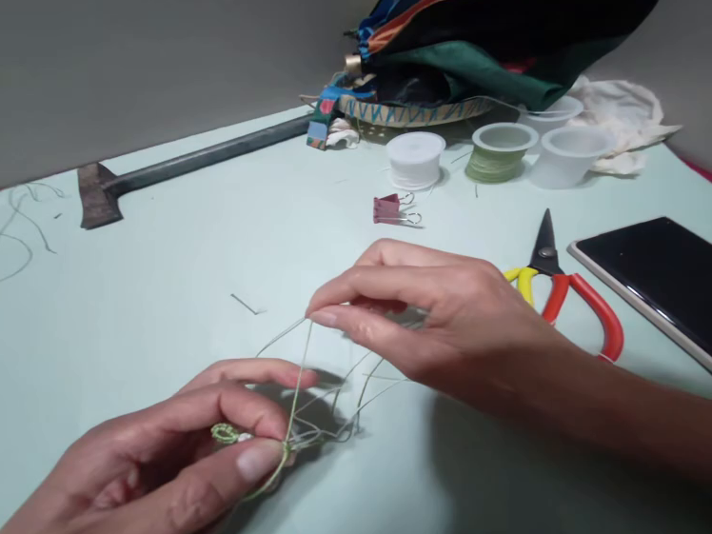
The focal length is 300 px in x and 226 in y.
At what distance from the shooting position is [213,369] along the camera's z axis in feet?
0.473

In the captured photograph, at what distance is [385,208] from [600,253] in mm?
156

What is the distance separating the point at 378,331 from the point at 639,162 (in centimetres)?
30.1

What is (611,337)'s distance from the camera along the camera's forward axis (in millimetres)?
182

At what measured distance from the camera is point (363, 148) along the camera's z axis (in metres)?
0.332

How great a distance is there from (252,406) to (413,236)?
0.195 m

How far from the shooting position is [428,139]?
25.7 cm

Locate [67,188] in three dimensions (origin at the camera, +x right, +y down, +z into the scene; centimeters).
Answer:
(-35.7, -12.8, 36.7)

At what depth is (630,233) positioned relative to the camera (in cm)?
22.0

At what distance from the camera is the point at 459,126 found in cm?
31.0

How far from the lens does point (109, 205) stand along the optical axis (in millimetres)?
318

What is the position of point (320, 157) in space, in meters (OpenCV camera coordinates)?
(-0.038, -0.156, 0.332)

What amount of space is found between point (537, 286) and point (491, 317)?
130 millimetres

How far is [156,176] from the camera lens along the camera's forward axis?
0.335 meters

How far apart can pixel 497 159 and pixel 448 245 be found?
10.7 cm

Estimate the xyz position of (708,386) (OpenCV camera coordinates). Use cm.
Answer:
(19.2, 8.7, 16.5)

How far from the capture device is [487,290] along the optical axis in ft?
0.350
